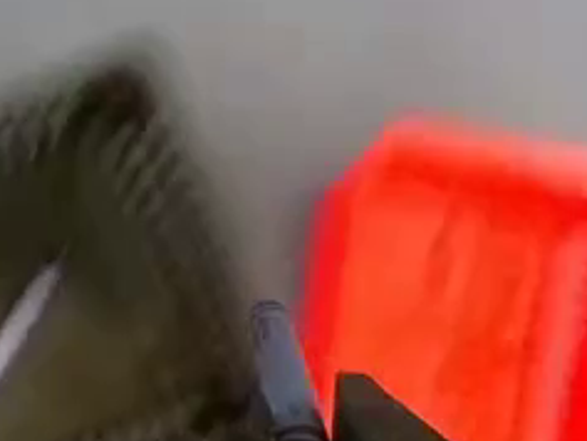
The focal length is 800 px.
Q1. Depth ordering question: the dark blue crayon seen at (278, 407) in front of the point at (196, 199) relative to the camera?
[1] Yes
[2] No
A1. [1]

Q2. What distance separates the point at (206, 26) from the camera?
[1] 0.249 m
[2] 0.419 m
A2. [1]

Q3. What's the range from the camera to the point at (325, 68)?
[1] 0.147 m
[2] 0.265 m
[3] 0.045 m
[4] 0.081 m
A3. [2]

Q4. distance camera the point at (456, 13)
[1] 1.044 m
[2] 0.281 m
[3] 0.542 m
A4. [2]

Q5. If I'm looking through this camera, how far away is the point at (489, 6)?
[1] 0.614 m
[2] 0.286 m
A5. [2]

